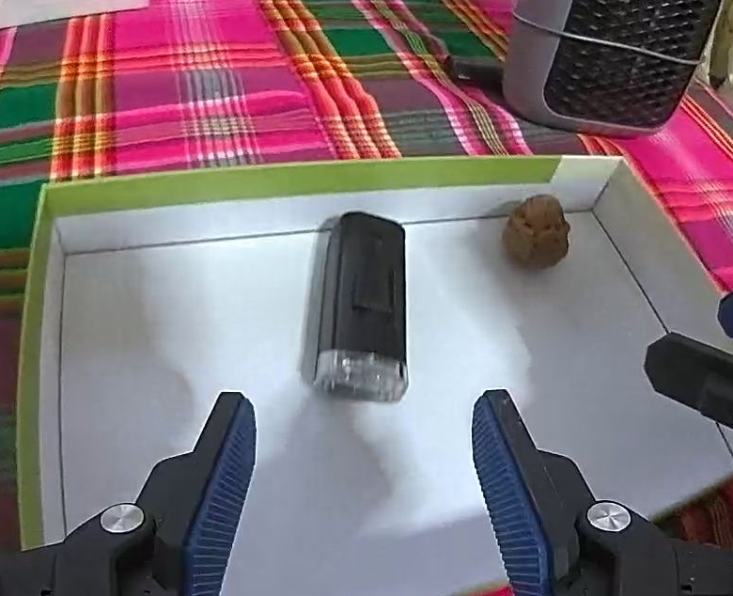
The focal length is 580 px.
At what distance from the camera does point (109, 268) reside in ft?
0.64

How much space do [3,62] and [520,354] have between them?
0.31m

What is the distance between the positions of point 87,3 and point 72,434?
0.28 meters

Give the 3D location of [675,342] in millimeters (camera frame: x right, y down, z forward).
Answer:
(88, 14, 149)

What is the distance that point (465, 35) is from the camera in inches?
14.32

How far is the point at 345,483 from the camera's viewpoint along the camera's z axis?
0.551ft

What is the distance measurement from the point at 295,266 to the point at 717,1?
26.0 cm

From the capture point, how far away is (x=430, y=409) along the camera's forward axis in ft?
0.62

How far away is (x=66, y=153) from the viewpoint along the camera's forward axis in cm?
22.7

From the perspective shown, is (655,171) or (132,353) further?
(655,171)

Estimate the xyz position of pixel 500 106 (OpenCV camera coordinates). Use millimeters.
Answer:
(76, -107, 307)

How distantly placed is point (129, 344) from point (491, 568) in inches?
5.31

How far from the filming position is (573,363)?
0.689 feet

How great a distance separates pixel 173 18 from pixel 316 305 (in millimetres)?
230

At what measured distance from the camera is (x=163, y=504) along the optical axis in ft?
0.27

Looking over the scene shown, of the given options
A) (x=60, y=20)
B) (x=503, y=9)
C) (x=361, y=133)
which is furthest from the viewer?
(x=503, y=9)

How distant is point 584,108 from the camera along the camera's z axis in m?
0.28

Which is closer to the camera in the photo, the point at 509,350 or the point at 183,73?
the point at 509,350

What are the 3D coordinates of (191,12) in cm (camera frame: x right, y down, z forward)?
(-11.1, -17.8, 32.1)

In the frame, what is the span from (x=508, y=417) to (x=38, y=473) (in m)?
0.12

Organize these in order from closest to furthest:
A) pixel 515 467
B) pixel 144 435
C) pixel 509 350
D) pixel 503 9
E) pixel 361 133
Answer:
pixel 515 467, pixel 144 435, pixel 509 350, pixel 361 133, pixel 503 9

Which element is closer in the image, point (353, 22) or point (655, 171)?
point (655, 171)

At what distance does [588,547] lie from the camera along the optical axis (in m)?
0.07
